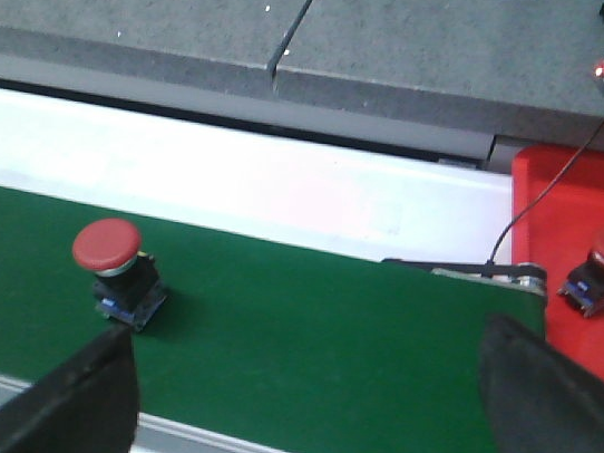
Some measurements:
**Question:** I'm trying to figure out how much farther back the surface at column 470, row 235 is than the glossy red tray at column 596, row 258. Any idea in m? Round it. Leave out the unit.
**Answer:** 0.10

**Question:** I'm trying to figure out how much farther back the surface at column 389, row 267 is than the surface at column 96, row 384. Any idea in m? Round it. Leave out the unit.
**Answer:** 0.30

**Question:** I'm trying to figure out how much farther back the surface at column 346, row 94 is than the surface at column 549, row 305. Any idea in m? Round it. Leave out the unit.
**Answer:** 0.07

